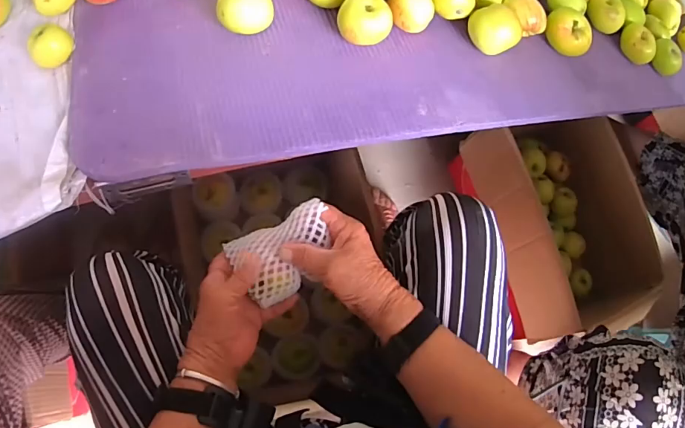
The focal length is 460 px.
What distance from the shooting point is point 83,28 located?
1.582 feet

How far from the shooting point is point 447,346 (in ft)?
1.277

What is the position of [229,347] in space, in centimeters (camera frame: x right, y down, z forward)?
(-9.8, 11.9, 38.4)

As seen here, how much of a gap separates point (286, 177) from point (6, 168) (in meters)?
0.515

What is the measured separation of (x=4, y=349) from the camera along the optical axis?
0.358m

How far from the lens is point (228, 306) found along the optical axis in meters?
0.393

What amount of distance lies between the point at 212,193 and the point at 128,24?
0.349 metres

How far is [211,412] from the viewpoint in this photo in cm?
34.3

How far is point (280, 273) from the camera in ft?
1.400

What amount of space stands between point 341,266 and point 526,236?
459mm

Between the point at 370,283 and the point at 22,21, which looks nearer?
the point at 370,283

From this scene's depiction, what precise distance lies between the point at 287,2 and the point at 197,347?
1.403 feet

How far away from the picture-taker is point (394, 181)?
955mm

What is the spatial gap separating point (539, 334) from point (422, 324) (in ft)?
1.493

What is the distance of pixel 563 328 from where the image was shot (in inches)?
26.95

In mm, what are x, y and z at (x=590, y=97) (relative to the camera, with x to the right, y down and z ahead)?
(357, -161, 561)

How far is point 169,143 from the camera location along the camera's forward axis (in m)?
0.442

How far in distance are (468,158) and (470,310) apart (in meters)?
0.458

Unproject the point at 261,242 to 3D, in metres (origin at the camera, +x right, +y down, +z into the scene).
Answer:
(-0.077, 0.028, 0.434)
